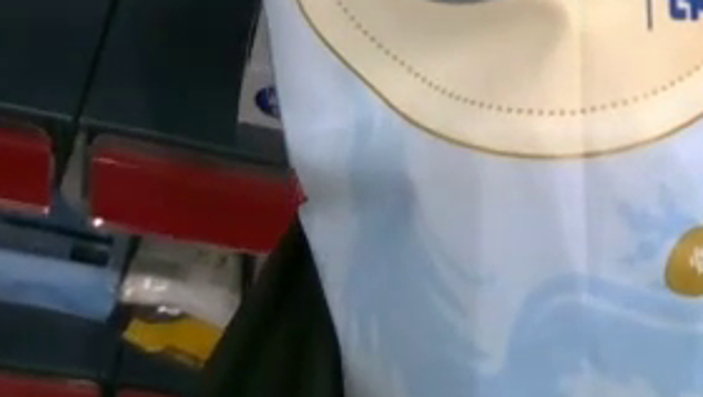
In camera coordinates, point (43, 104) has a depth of 374 mm.
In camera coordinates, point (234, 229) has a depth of 388 mm.
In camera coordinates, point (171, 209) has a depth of 383 mm.
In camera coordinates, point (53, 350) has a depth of 745 mm.
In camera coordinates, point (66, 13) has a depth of 397 mm.
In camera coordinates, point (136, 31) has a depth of 402 mm.
